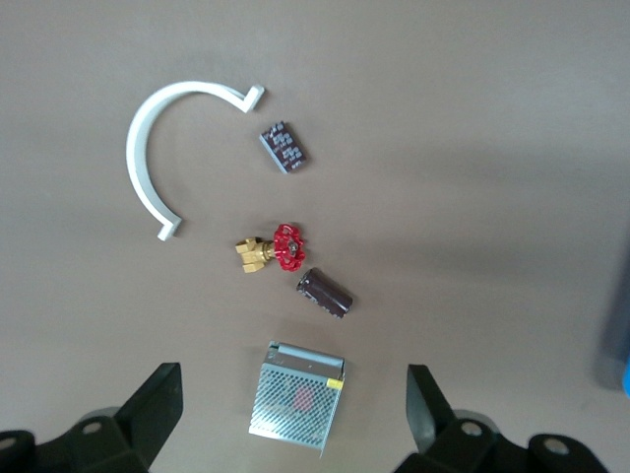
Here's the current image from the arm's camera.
Q: Along the viewing direction, how far away is the white curved clamp, in millimetres? Answer in JSON.
A: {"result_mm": 399}
Q: Tell me whether the jaws would still fall short of the dark brown electrolytic capacitor at <316, 285> once pushed 200 millimetres along their axis. Answer in JSON.
A: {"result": true}
Q: In tool terms, how much left/right and up/down until the tool tip points at the white curved clamp, in millimetres? Answer in JSON. Use signs: + is left and down.
A: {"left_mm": 176, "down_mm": -162}
Q: Verify: TCP axis passes within 30 millimetres of the dark brown electrolytic capacitor at <316, 285>. Answer in JSON.
A: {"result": true}
